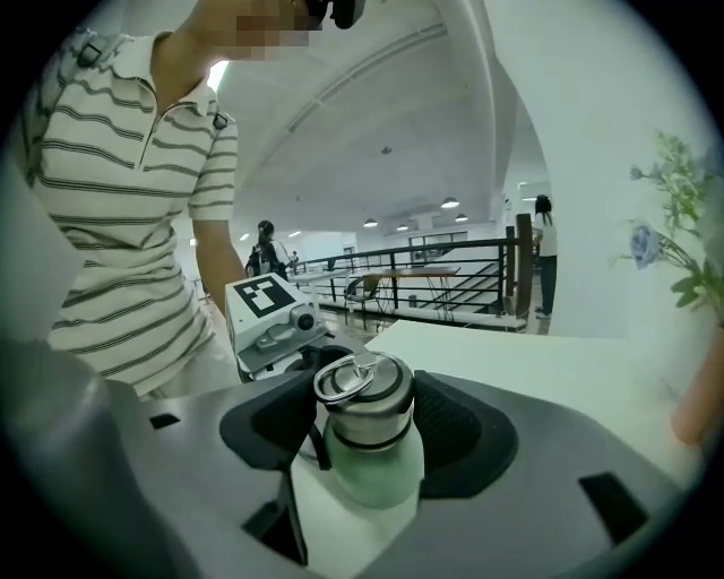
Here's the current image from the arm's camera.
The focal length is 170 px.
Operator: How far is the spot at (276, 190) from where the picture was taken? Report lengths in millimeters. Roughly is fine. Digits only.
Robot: 3559
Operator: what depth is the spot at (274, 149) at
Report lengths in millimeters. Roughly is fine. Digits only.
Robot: 2253
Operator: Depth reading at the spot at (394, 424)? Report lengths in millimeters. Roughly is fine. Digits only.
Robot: 89
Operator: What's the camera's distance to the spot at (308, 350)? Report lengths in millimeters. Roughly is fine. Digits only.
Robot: 164
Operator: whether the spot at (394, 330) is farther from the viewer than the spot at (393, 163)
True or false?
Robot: false
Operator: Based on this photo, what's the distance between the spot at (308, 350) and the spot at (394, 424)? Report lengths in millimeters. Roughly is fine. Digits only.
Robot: 108
